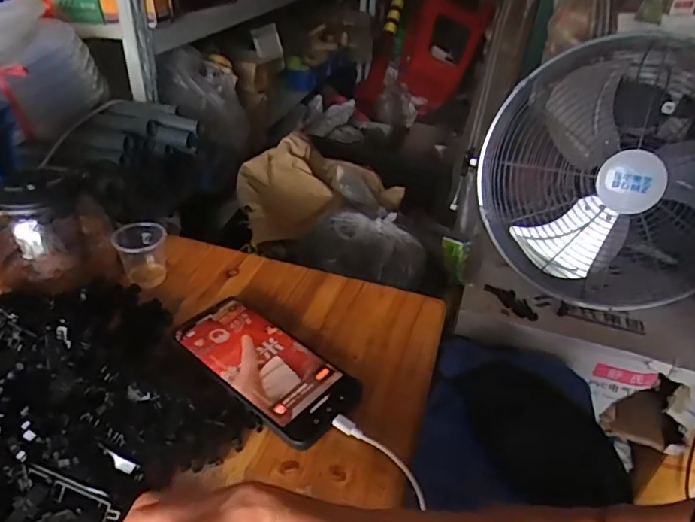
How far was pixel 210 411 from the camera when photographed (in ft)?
1.291

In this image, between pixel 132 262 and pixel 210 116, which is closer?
pixel 132 262

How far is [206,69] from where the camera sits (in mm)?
1416

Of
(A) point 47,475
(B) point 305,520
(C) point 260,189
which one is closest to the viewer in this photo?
(B) point 305,520

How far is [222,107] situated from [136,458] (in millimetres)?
1129

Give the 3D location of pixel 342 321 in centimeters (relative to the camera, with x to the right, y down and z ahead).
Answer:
(-0.5, 5.8, 49.3)

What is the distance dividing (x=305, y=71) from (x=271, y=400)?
2.003 meters

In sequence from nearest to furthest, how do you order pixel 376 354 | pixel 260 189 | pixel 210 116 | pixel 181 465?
pixel 181 465 < pixel 376 354 < pixel 260 189 < pixel 210 116

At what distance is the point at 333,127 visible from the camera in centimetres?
215.0

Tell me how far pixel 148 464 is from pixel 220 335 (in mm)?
130

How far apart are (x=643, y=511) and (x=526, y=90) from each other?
0.612m

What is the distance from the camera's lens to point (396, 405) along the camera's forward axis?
1.364ft

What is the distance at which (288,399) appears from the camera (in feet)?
1.332

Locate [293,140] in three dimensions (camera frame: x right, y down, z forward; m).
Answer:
(-0.126, -0.281, 1.200)

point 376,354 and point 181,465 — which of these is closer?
point 181,465

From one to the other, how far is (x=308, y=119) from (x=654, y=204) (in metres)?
1.605

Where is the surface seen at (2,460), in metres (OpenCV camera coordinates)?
(-0.219, 0.127, 0.327)

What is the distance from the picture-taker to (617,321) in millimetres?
883

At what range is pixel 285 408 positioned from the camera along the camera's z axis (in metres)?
0.398

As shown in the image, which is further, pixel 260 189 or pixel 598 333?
pixel 260 189

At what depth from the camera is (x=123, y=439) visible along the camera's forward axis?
1.144 ft

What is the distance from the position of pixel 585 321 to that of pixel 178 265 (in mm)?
678

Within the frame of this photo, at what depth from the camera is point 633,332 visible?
864mm
